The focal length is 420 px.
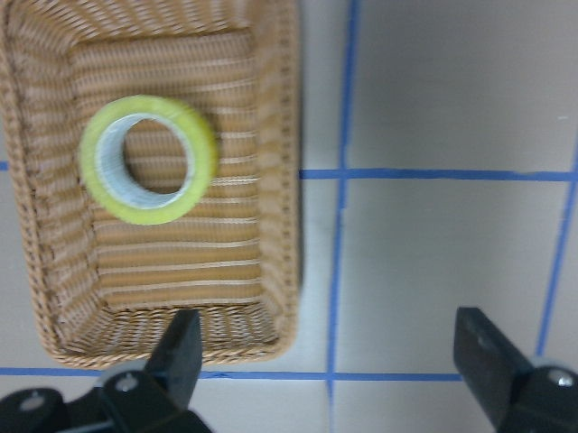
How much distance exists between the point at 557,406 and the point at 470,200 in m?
0.380

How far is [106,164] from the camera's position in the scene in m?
0.388

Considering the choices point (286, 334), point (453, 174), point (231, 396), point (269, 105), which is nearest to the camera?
point (269, 105)

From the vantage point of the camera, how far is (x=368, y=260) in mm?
457

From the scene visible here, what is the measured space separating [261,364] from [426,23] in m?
0.400

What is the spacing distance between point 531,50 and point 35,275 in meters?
0.507

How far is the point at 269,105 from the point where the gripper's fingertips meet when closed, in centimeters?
25.9

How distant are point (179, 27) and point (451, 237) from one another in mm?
342

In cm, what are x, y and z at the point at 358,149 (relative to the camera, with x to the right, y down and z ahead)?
(6.2, -6.6, 42.5)

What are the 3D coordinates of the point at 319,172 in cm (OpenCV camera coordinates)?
(2.3, -4.3, 42.8)

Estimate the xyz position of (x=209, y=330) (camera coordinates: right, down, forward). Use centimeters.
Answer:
(-8.8, 11.7, 42.7)

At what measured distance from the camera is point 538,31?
1.311ft

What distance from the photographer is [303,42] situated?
0.396m

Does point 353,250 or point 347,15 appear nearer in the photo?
point 347,15

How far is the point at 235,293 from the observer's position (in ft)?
1.476

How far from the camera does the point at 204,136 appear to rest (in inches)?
14.88

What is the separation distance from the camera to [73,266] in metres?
0.415

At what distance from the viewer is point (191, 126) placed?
372 mm

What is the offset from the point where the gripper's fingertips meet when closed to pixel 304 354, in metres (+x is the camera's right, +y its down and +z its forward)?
(-0.002, 0.123, 0.326)

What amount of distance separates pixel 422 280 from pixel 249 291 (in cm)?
18.9

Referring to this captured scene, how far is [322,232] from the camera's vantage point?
0.445 meters

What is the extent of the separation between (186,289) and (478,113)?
349mm

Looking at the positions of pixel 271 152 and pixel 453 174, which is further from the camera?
pixel 453 174

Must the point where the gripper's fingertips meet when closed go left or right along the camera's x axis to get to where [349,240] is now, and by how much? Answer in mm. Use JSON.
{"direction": "right", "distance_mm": 45}

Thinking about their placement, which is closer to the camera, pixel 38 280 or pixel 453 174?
pixel 38 280

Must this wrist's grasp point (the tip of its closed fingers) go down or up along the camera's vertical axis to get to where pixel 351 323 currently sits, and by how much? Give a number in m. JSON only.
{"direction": "down", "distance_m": 0.084}

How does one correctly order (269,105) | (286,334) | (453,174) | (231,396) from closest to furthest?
(269,105) → (286,334) → (453,174) → (231,396)
